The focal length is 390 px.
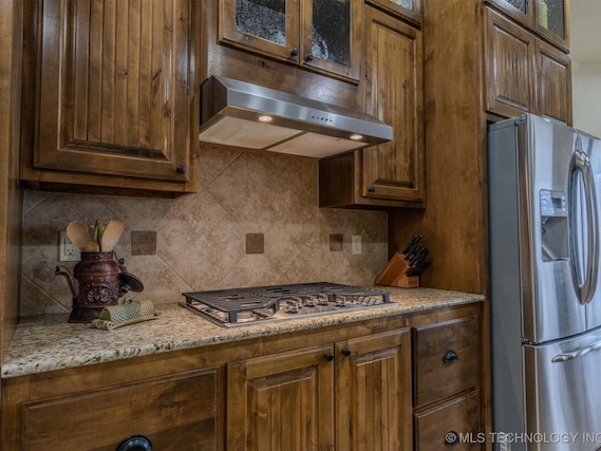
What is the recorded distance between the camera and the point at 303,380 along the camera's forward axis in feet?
4.20

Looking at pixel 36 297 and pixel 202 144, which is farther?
pixel 202 144

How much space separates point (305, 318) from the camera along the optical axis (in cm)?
132

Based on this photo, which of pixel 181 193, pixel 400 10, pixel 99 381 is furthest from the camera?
pixel 400 10

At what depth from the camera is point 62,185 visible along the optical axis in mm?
1356

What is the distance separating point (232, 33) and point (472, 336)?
5.63ft

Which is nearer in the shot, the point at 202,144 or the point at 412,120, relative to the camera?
the point at 202,144

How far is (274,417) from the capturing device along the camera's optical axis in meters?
1.22

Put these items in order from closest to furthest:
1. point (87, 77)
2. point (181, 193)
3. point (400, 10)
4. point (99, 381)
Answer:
point (99, 381) → point (87, 77) → point (181, 193) → point (400, 10)

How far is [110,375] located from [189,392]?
0.22 metres

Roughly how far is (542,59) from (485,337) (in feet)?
5.57

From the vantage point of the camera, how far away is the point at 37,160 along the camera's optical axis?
3.85 ft

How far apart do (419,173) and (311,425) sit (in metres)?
1.45

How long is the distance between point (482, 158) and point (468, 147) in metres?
0.09

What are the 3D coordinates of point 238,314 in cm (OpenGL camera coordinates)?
(-21, -30, -132)

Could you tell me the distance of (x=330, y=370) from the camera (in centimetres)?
134

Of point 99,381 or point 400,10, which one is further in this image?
point 400,10

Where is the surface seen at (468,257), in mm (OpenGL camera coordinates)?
(854, -161, -1979)

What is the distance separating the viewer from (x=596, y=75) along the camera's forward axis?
4085mm

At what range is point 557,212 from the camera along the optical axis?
1.94m

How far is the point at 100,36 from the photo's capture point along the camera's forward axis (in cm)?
127

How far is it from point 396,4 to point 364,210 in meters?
1.14

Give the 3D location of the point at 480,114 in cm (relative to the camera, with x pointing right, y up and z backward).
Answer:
(91, 56, -197)
